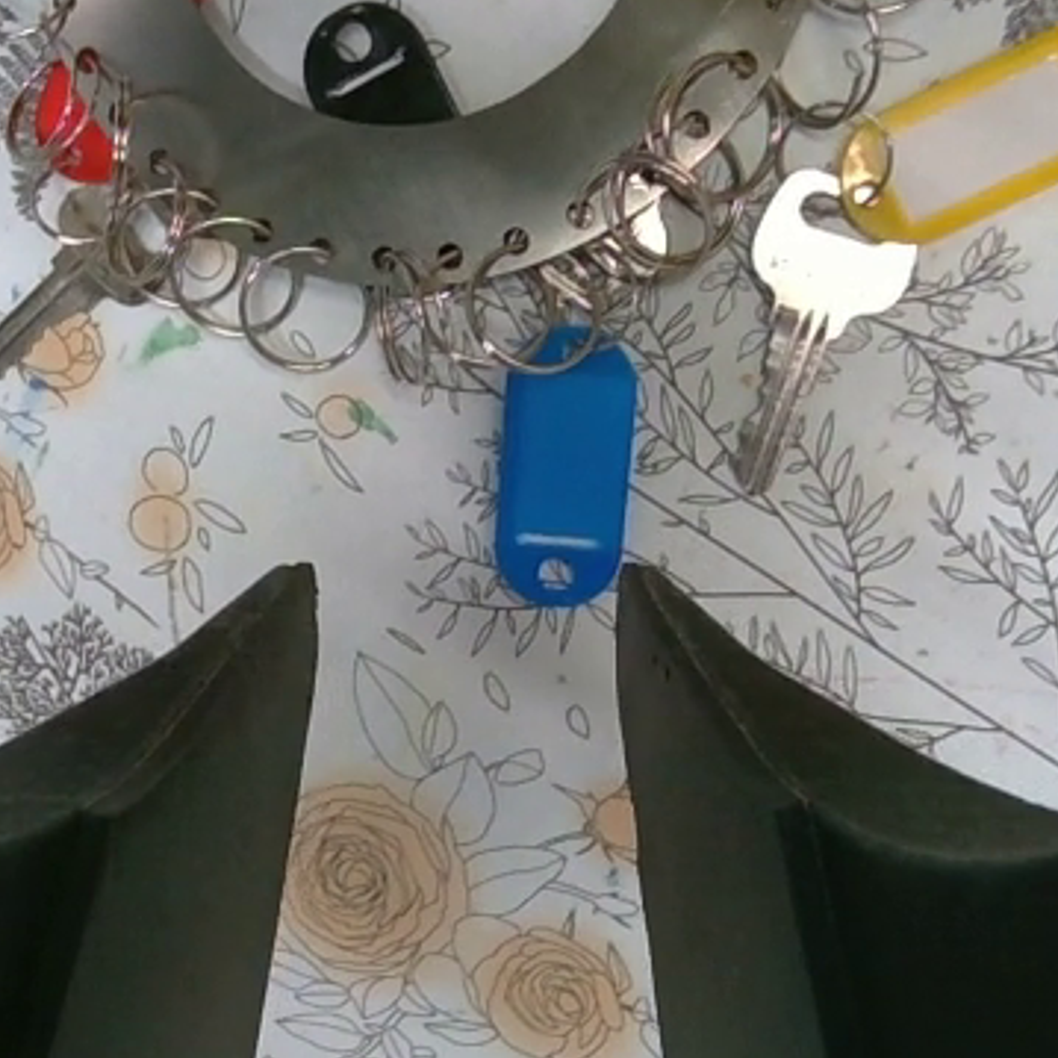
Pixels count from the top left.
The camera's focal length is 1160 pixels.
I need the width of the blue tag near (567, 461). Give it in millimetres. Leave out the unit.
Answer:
22
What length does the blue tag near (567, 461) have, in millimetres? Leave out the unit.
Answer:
40
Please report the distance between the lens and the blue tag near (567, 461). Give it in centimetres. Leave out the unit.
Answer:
19.5
